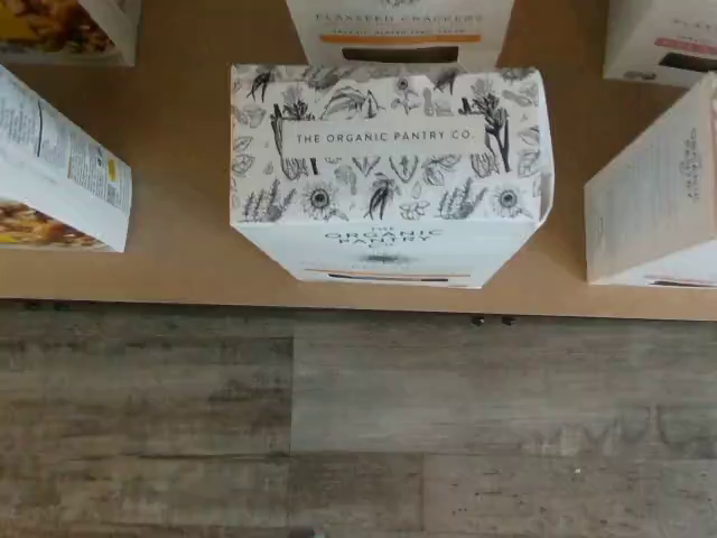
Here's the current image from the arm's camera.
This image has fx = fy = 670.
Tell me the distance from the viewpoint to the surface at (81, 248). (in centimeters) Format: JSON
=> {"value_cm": 42.6}
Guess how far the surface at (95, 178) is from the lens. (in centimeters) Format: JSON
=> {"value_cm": 39.3}
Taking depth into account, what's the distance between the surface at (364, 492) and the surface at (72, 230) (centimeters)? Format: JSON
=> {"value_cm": 26.6}
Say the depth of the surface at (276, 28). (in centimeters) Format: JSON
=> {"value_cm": 46.2}
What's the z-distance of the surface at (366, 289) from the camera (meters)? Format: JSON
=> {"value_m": 0.434}
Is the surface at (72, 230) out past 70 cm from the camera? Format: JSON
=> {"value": false}
